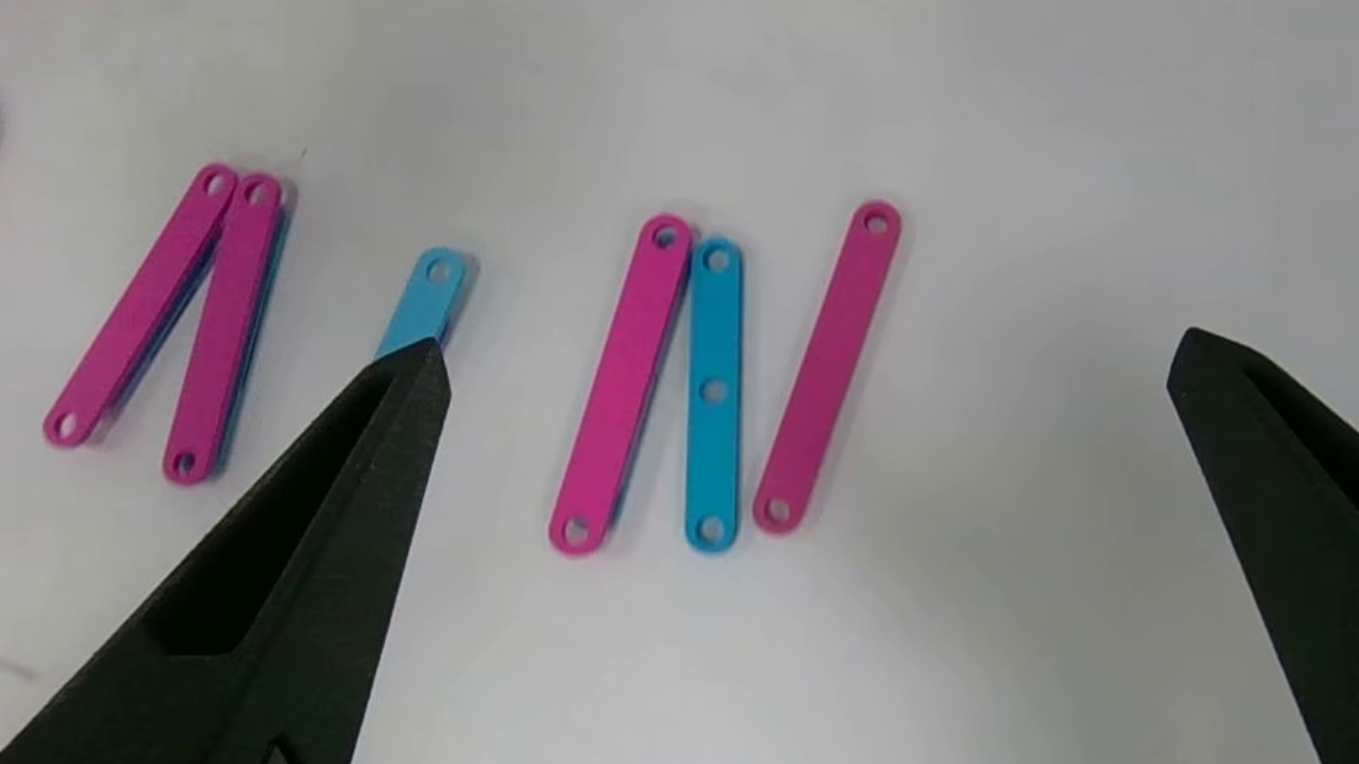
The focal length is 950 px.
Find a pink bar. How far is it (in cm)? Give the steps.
Pixel: (661, 258)
Endpoints: (571, 554), (674, 216)
Size in pixels = √((674 - 571)² + (554 - 216)²) = 353 px
True size ≈ 12.9 cm
Distance from the camera = focal length · true size / size in pixels = 950 · 12.9 / 353 = 34.7 cm
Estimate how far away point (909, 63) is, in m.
0.370
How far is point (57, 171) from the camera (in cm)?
41.5
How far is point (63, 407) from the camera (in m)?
0.371
